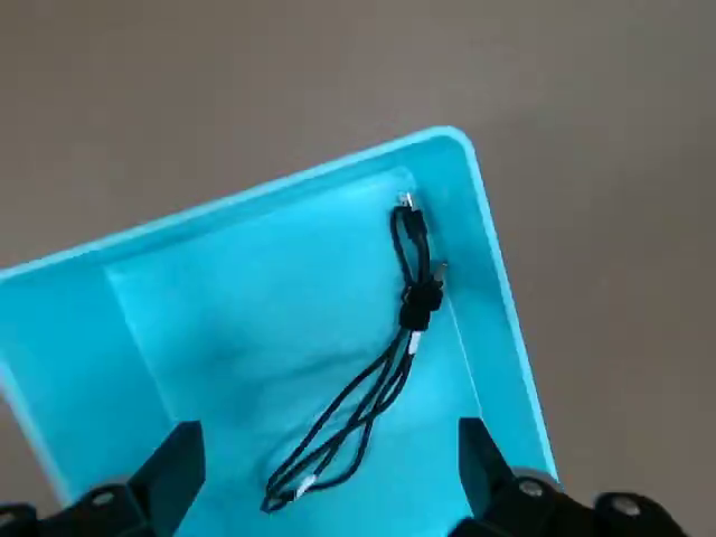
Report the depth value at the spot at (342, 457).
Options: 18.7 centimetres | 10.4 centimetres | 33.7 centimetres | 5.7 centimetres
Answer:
33.7 centimetres
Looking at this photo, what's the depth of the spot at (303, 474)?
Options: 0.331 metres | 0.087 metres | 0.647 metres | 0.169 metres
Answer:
0.331 metres
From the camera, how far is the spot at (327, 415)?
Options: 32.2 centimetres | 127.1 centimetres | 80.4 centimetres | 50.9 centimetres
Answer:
32.2 centimetres
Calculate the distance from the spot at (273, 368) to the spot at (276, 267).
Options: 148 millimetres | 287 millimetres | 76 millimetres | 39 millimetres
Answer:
76 millimetres
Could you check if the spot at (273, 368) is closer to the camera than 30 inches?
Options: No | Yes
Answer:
Yes
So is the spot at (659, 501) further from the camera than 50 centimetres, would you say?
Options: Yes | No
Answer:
No
